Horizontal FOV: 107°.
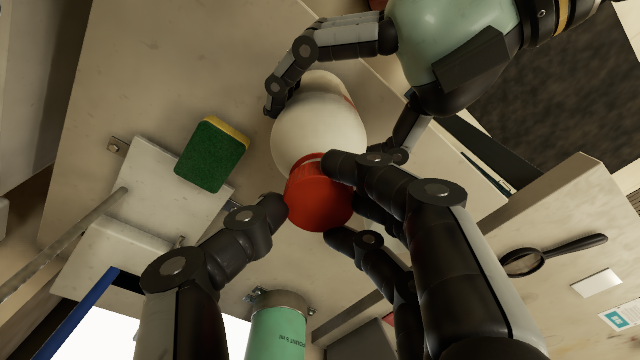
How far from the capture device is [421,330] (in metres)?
0.08

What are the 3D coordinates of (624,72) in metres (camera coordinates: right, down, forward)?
(1.375, -0.485, 1.078)

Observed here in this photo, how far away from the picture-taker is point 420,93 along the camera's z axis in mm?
157

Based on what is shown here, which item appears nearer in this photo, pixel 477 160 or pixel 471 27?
pixel 471 27

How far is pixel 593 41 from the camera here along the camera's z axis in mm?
1010

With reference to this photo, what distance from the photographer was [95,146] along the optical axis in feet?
1.13

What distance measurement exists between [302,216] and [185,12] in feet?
0.91

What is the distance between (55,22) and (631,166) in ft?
7.68

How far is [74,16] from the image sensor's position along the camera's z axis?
303mm

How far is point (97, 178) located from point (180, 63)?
0.792 ft

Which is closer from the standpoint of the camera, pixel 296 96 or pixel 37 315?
pixel 296 96

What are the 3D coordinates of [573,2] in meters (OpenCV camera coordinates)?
(0.123, -0.086, 0.115)

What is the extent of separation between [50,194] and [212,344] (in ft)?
1.71

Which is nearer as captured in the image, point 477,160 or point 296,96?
point 296,96

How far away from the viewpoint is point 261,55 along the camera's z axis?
28.4 centimetres

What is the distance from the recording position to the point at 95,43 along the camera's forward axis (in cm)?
27.5

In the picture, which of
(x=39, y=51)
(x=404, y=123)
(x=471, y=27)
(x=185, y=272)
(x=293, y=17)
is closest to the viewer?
(x=185, y=272)

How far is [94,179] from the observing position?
373 millimetres

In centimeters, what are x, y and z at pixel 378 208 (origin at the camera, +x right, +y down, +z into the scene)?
(2.9, 1.4, 11.7)

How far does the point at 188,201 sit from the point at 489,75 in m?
0.41

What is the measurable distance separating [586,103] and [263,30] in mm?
1623

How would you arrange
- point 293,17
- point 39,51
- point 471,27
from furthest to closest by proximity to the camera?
point 39,51 > point 293,17 > point 471,27

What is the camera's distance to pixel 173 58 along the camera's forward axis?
285 millimetres
